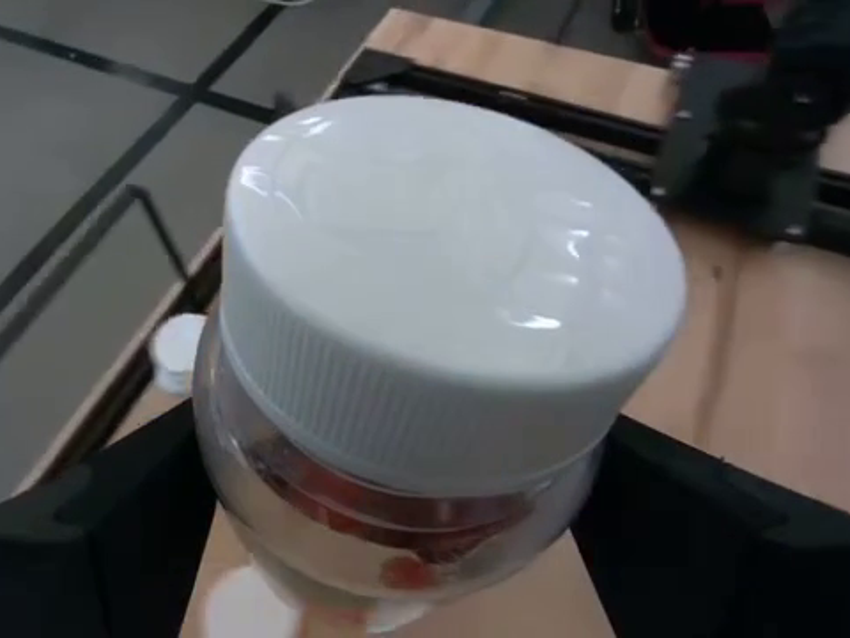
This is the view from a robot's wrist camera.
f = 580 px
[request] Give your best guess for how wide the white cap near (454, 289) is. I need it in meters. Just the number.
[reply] 0.047
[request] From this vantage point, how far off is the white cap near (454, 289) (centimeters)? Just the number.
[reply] 6.0
